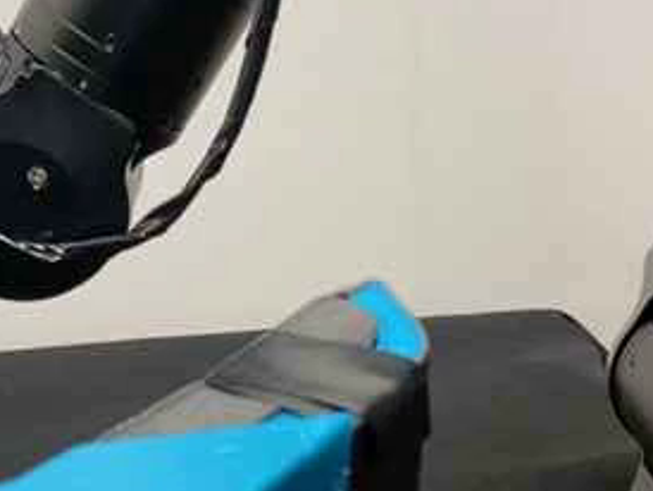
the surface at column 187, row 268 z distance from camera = 76 centimeters
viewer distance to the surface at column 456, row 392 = 67 centimeters
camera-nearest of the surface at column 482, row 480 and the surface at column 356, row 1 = The surface at column 482, row 480
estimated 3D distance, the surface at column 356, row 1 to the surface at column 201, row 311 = 25 centimeters
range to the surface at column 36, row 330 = 77 centimeters
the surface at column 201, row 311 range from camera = 77 centimeters
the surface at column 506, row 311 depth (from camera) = 79 centimeters
